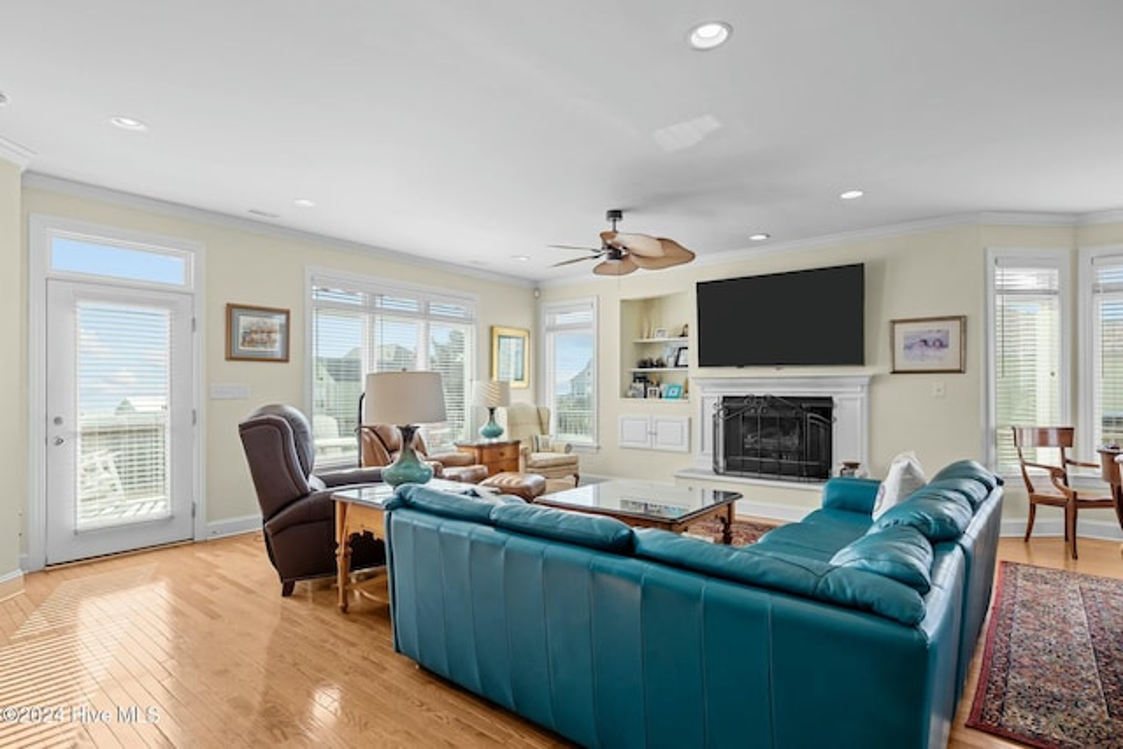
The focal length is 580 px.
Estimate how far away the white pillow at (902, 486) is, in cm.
285.0
